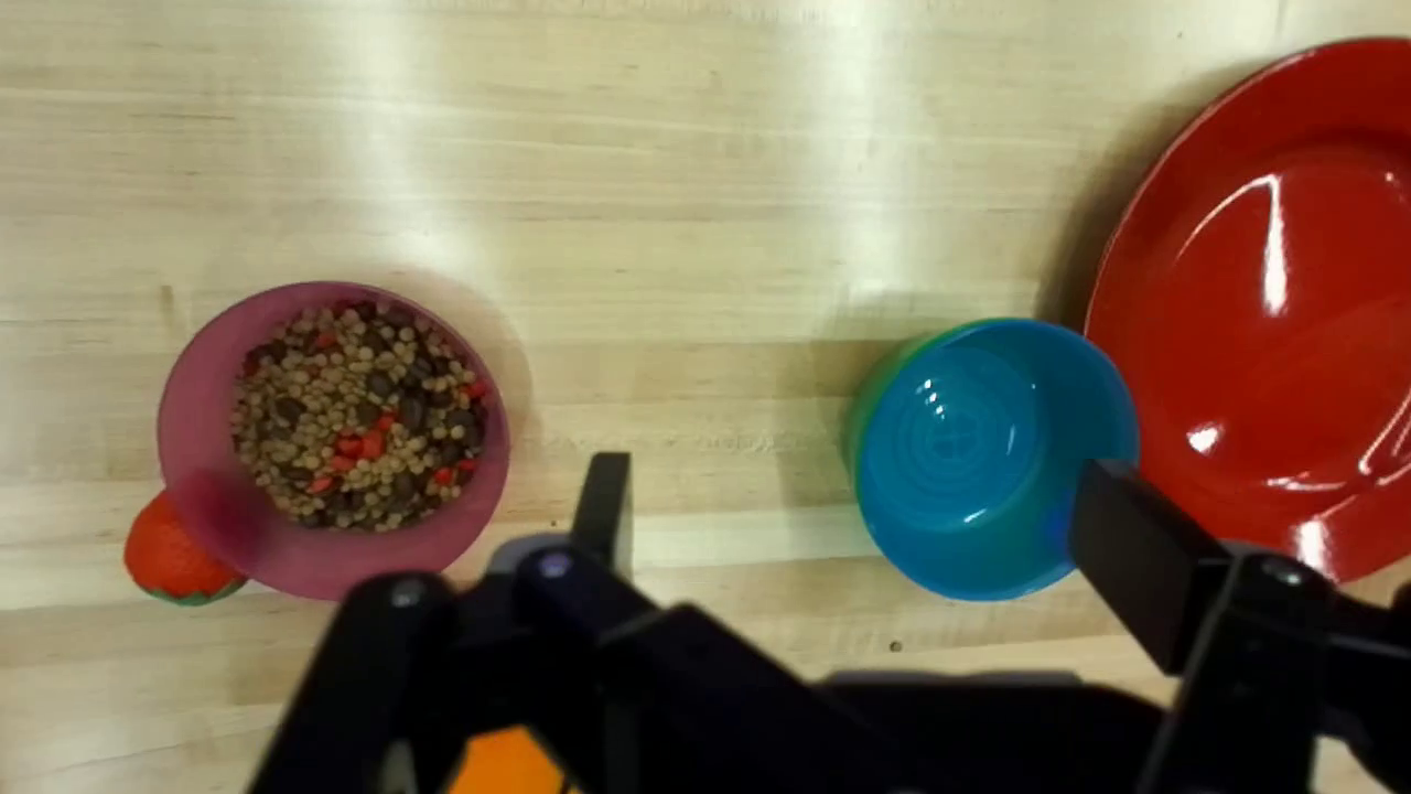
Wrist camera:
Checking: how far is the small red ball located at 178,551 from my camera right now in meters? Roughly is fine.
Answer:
0.30
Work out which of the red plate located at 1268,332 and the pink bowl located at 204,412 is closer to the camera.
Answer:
pink bowl
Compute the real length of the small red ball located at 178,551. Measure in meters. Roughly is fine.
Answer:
0.04
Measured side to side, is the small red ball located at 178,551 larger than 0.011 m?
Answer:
yes
